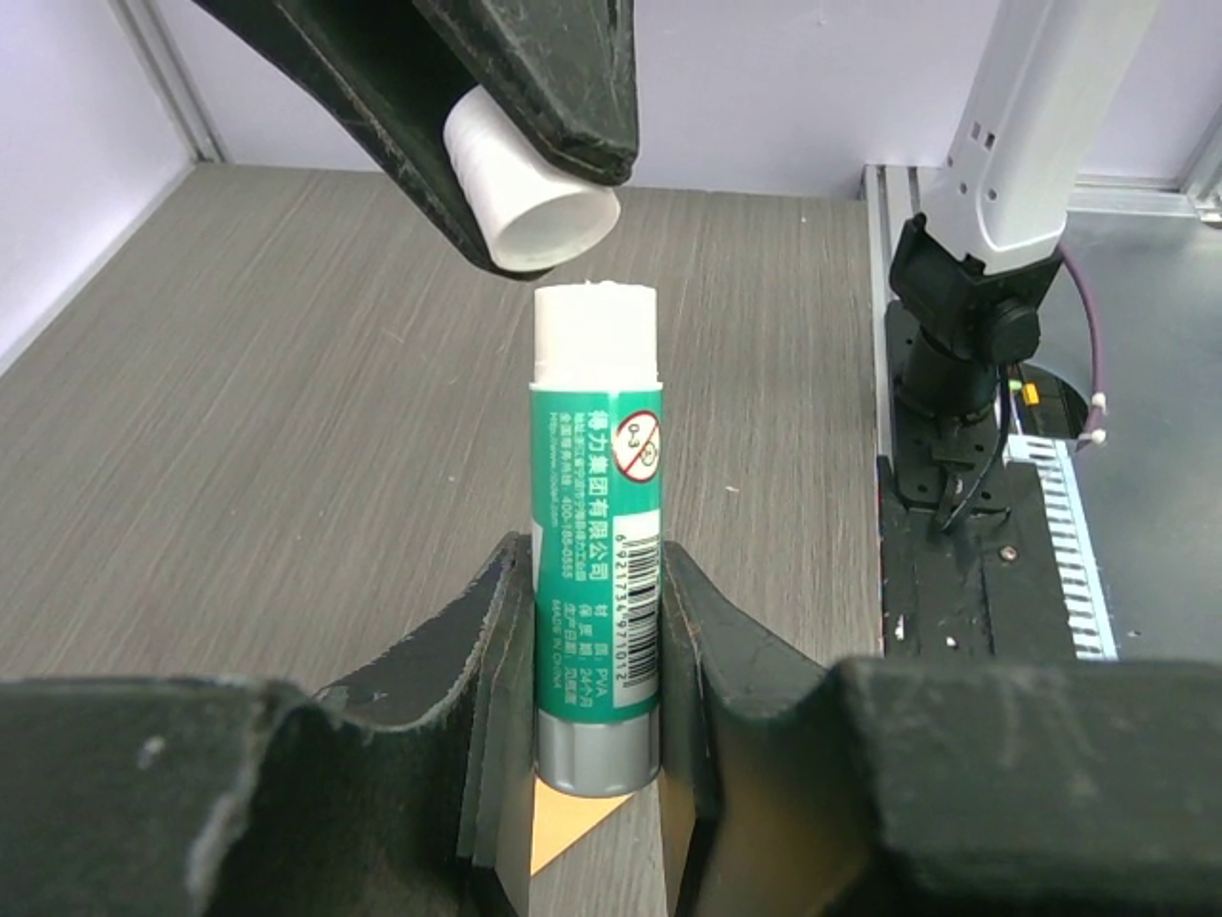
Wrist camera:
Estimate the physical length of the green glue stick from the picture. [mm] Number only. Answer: 73
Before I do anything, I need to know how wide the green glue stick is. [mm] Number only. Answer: 18
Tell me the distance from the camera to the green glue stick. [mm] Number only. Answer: 101
